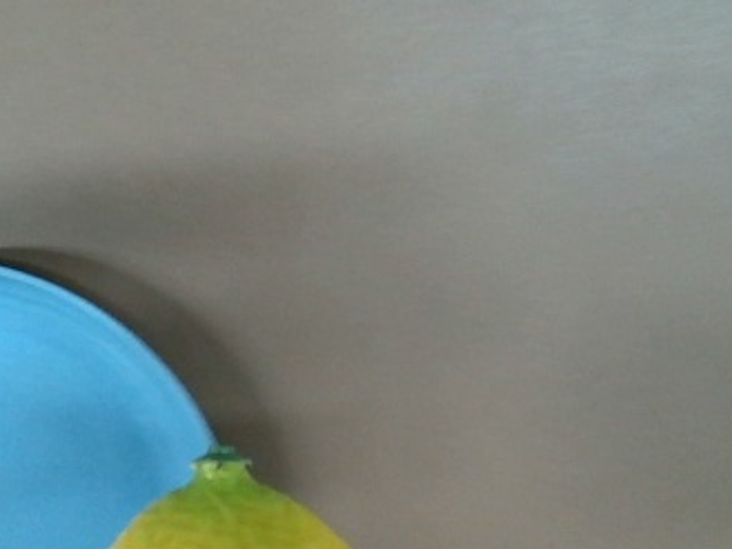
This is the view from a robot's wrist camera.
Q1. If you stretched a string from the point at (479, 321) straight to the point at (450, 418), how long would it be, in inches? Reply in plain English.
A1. Roughly 1.5 in in a straight line.

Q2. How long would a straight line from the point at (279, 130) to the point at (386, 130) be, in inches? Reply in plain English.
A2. Around 1.4 in.

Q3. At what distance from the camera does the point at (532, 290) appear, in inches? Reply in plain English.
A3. Its depth is about 12.0 in.

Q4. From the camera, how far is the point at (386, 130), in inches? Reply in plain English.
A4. 11.6 in.

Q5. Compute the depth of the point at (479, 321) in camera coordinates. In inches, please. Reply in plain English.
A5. 12.0 in.

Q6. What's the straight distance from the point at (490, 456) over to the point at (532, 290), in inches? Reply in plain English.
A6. I get 2.5 in.

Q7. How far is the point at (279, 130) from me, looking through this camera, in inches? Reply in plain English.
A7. Looks like 11.6 in.

